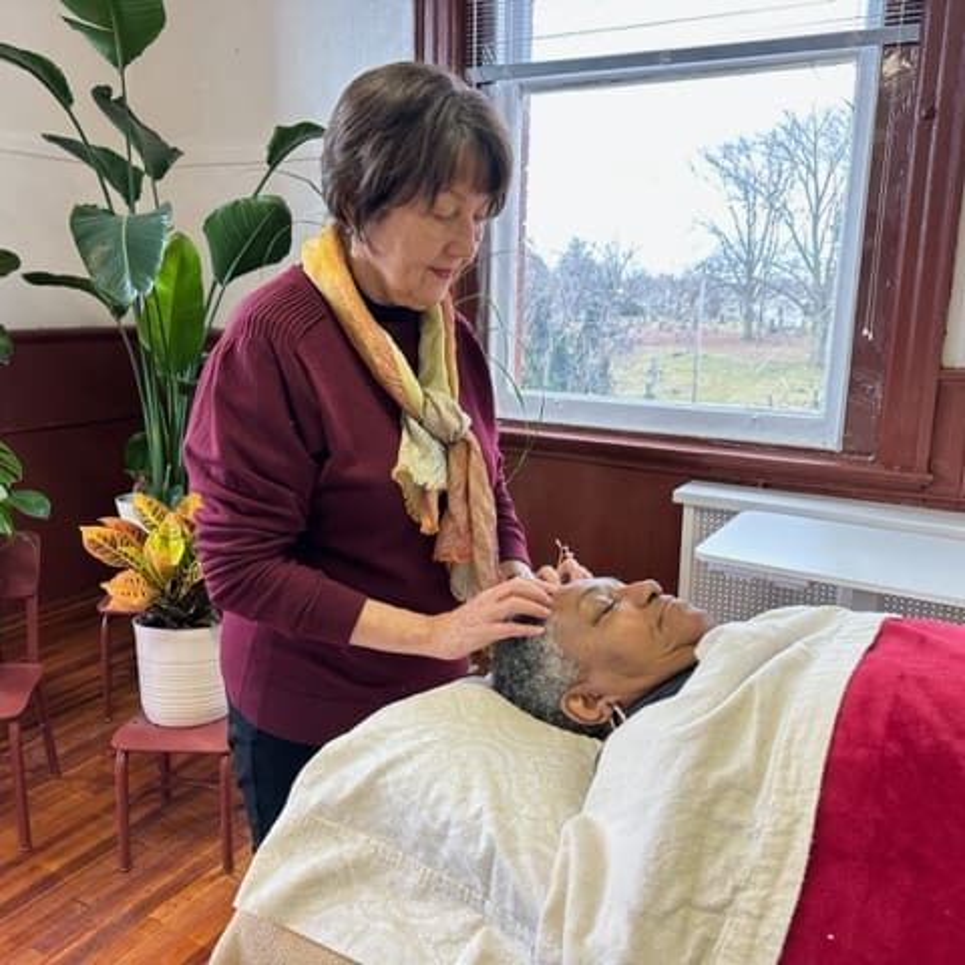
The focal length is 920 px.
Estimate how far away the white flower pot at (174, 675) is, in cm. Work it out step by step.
Edges: (180, 629), (180, 727)
Physical size ≈ 21.8 cm
Size in the image = 727 - 629 = 98 px
Depth = focal length · physical size / size in the image = 920 · 21.8 / 98 = 204.7 cm
